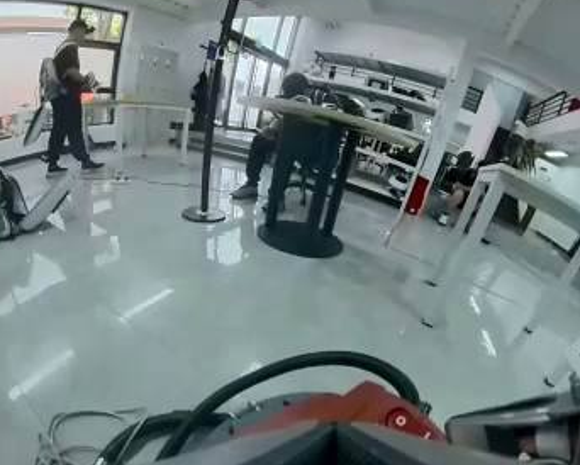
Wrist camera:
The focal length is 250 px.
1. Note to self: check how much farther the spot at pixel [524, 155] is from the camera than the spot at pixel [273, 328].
144.3 inches.
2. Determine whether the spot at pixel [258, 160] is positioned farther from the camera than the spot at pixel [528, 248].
No.
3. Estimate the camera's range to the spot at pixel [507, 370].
29.3 inches.
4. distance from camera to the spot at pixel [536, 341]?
38.3 inches.
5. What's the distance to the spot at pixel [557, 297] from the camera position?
37.5 inches.
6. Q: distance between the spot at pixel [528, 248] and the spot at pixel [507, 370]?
150.3 inches.
